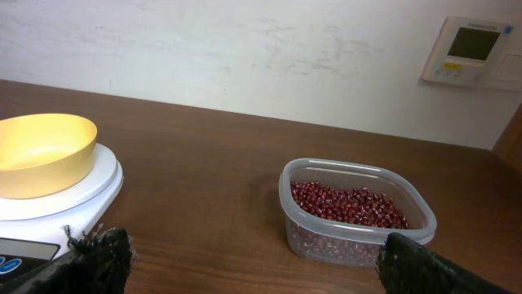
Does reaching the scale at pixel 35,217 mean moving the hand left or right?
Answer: Left.
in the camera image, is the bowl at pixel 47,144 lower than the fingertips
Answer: No.
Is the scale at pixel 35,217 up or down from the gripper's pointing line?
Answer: Down.
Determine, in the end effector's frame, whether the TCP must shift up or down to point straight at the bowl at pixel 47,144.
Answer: Down.
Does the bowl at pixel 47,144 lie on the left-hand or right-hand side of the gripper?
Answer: Left.
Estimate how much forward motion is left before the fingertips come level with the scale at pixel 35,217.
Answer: 13.2 centimetres.
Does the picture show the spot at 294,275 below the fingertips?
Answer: Yes.
